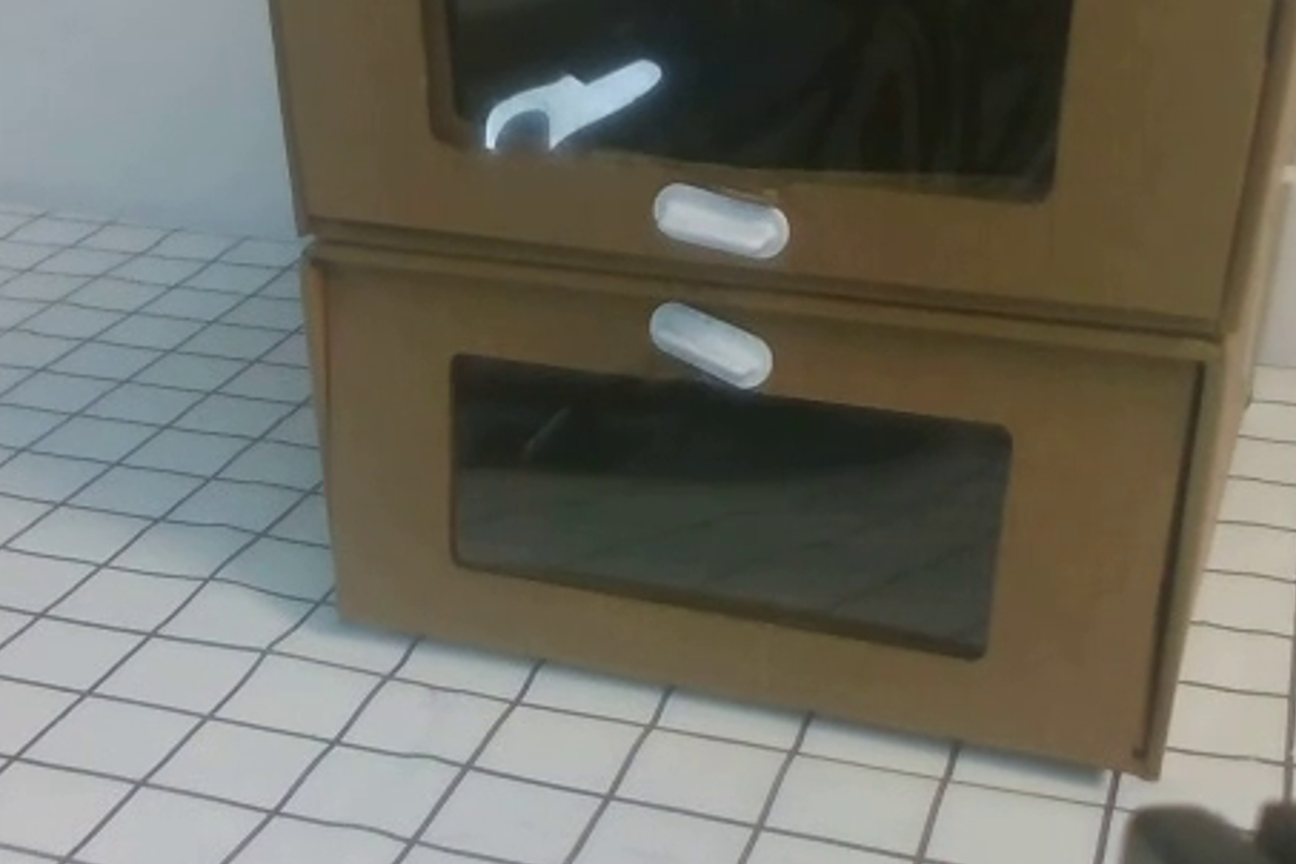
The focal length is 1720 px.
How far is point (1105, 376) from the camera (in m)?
0.47
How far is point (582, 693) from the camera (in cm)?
58.4
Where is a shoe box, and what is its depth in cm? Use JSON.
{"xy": [1174, 78], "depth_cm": 41.8}
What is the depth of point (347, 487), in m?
0.59
